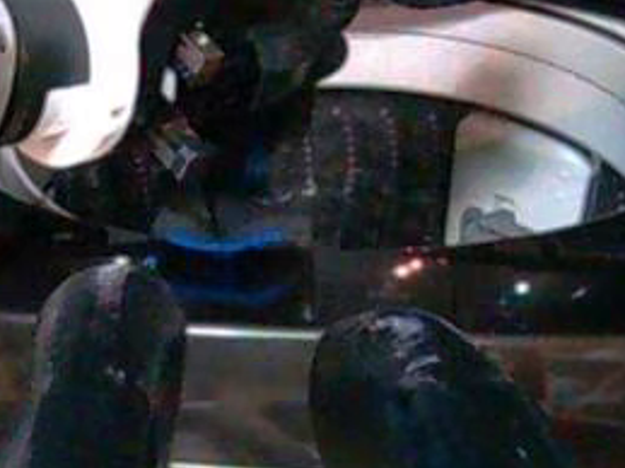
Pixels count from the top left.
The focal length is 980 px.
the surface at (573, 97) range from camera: 66.5 cm
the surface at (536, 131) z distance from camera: 70.7 cm
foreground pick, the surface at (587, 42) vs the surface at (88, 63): the surface at (88, 63)
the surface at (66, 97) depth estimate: 24.0 cm
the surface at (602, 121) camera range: 64.6 cm
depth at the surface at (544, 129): 69.9 cm
